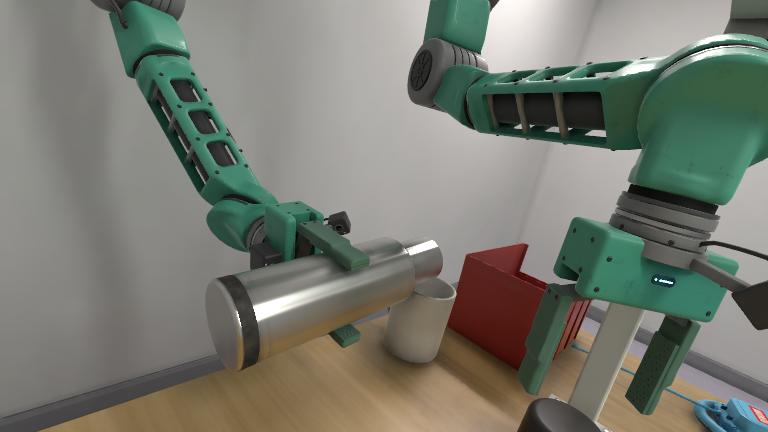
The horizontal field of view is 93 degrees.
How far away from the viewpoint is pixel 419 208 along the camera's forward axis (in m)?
1.98

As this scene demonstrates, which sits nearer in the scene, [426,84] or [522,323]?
[522,323]

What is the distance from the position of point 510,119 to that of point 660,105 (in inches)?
7.31

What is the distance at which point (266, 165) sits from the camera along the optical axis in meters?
1.24

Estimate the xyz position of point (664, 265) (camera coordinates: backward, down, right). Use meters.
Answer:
(-0.268, 0.036, 0.204)

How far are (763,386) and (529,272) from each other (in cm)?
150.1

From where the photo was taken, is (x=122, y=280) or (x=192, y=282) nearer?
(x=122, y=280)

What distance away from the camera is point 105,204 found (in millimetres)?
946

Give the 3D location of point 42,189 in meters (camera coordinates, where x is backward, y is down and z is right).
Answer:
(-0.849, -0.061, -0.787)

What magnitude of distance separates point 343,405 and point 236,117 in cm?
97.4

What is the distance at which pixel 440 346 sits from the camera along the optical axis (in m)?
0.53

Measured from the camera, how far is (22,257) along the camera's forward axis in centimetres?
86.3

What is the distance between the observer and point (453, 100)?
0.50 meters

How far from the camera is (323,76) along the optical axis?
50.51 inches

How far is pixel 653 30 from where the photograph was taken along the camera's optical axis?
2.56 meters

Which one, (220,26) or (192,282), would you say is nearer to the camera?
(220,26)

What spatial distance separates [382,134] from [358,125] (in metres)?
0.15

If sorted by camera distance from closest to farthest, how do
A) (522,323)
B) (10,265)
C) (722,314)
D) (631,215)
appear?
(631,215) < (522,323) < (10,265) < (722,314)

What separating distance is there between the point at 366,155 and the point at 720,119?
1366mm

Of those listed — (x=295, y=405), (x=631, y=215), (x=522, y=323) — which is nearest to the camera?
(x=631, y=215)

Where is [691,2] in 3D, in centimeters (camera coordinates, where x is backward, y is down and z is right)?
(-242.1, -140.3, 202.1)

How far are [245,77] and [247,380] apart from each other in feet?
3.15

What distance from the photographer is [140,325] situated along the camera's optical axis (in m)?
1.11
